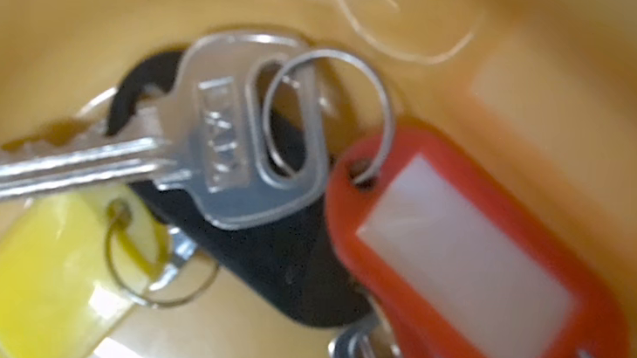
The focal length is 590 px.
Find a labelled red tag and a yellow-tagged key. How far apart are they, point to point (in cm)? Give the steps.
Labelled red tag: at (470, 274), depth ~ 8.2 cm
Yellow-tagged key: at (40, 304), depth ~ 9.5 cm
Gap across the image ~ 6.6 cm
Depth gap = 9.5 - 8.2 = 1.3 cm
Straight-line distance = sqrt(gap across the image**2 + depth gap**2) = sqrt(6.6**2 + 1.3**2) = 6.7 cm
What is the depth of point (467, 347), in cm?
8.2
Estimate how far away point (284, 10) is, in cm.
8.7
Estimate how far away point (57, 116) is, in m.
0.09
